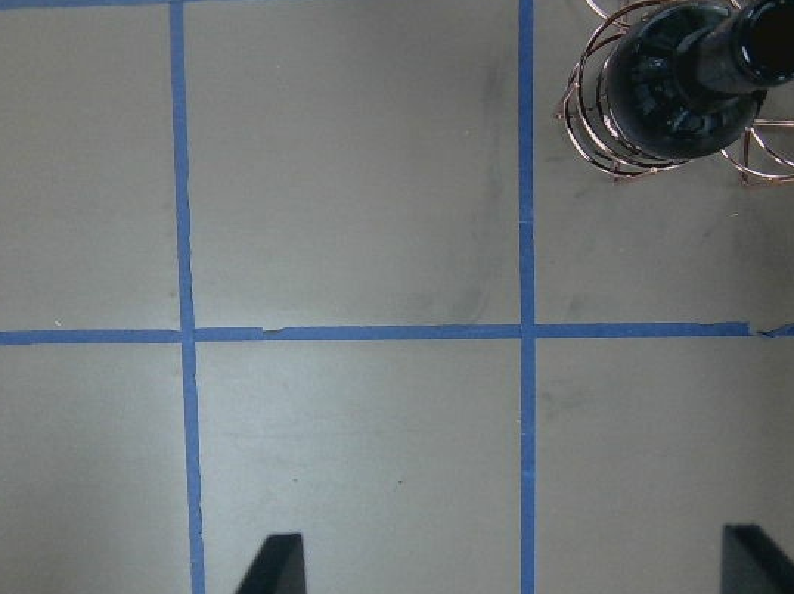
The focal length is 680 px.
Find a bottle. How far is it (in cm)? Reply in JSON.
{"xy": [688, 74], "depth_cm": 27.2}
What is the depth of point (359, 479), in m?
0.494
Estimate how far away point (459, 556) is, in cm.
49.6
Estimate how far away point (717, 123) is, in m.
0.298
